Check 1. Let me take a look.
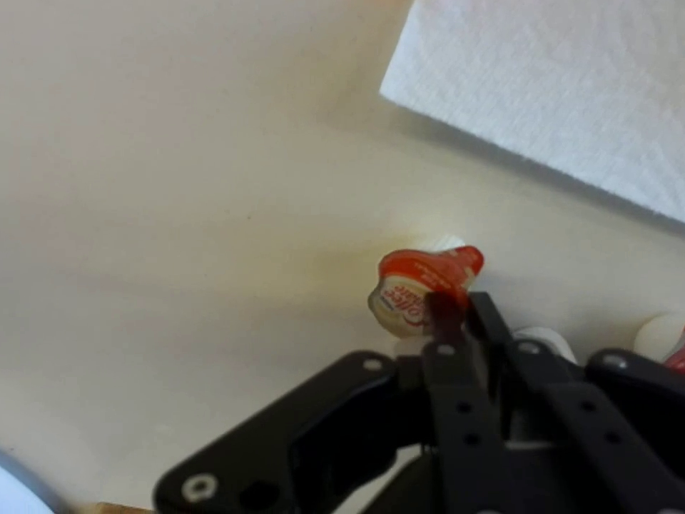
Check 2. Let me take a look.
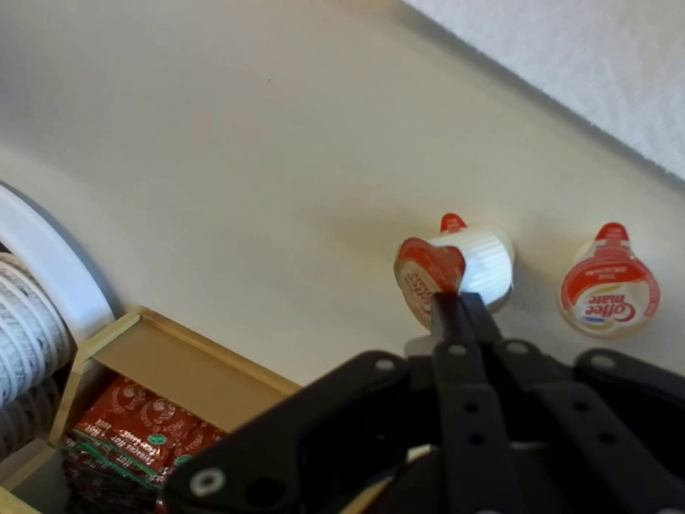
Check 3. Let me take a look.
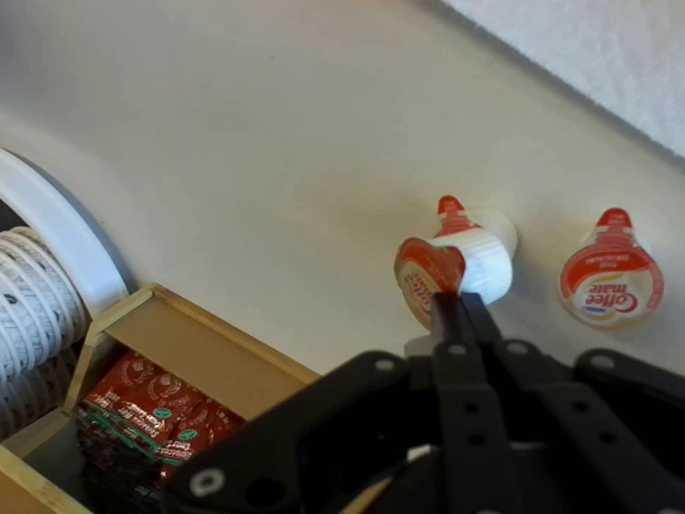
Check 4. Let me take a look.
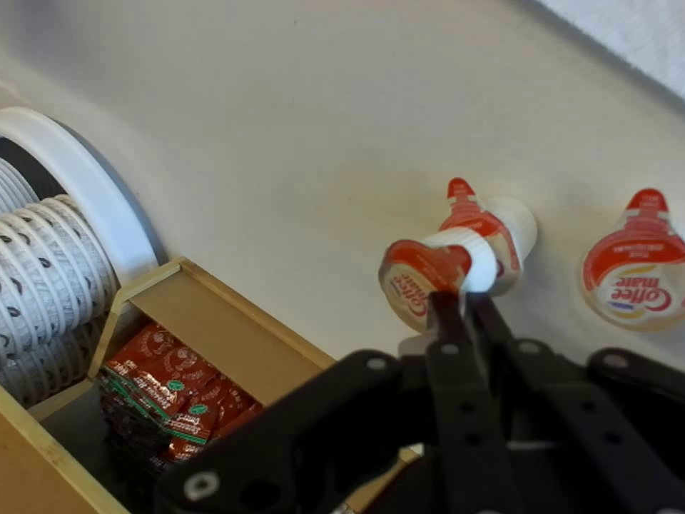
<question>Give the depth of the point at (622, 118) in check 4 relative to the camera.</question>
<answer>17 cm</answer>
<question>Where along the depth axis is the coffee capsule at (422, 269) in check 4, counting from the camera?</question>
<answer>17 cm</answer>
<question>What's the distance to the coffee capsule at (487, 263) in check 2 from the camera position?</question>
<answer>19 cm</answer>
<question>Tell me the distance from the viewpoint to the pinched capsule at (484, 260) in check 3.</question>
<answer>18 cm</answer>
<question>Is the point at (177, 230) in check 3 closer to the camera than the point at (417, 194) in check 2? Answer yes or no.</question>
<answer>no</answer>
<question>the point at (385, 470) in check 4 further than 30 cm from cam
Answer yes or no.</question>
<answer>no</answer>
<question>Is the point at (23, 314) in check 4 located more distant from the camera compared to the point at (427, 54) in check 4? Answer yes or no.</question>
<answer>yes</answer>
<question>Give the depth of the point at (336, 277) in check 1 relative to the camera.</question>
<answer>21 cm</answer>
